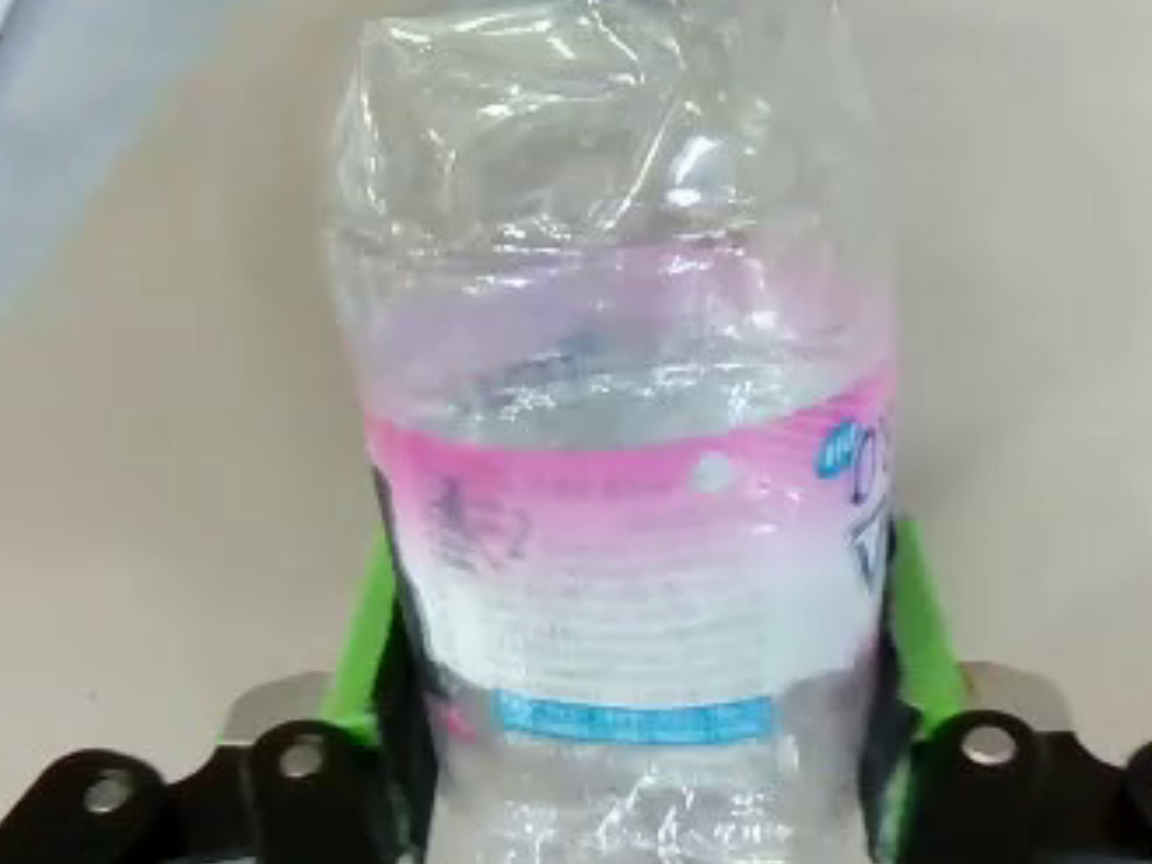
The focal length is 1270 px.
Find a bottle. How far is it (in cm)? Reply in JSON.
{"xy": [611, 267], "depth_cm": 10.5}
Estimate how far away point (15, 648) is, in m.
0.17
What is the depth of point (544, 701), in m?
0.12
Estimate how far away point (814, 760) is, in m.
0.12
